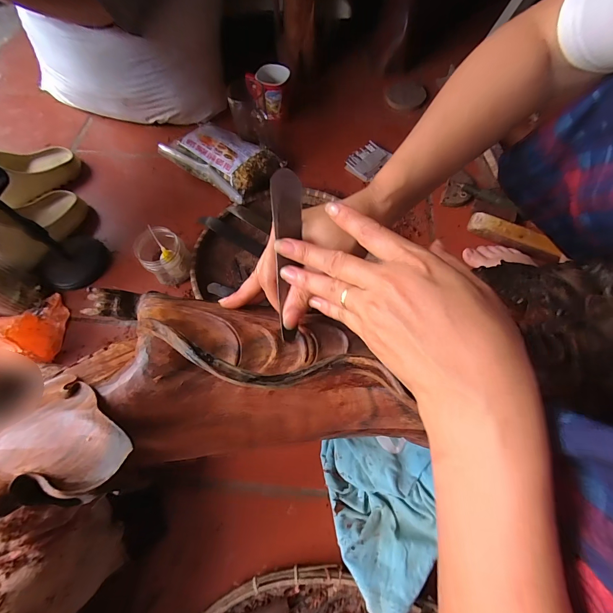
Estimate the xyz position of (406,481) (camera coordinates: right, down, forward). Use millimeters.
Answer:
(124, 215, 407)

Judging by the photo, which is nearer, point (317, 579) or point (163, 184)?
point (317, 579)

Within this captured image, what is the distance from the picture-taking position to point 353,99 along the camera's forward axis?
2.684 feet

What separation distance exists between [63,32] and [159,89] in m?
0.201

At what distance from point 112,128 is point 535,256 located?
0.964 meters

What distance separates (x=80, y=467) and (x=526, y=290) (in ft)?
1.273

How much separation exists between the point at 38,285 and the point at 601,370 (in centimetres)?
78.0

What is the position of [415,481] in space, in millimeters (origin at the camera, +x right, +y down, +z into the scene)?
(135, 215, 406)

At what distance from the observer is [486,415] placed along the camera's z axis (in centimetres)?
14.9

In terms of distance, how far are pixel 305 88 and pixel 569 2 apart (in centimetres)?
72.0

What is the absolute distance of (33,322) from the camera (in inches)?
22.55

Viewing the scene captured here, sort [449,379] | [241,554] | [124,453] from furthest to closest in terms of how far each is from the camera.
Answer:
[241,554] > [124,453] > [449,379]

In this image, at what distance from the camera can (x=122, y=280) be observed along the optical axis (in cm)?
61.6

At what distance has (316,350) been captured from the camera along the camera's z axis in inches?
10.61

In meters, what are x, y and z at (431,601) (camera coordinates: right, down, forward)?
(0.147, 0.345, 0.389)

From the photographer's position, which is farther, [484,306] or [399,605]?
[399,605]

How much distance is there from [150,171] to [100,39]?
0.250 meters

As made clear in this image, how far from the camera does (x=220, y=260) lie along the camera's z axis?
0.612 metres

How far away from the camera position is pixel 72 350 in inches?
21.79

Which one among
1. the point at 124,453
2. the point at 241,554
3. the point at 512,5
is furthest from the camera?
the point at 512,5

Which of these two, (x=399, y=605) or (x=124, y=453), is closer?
(x=124, y=453)

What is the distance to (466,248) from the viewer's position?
613 mm

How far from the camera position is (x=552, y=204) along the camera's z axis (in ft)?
1.147
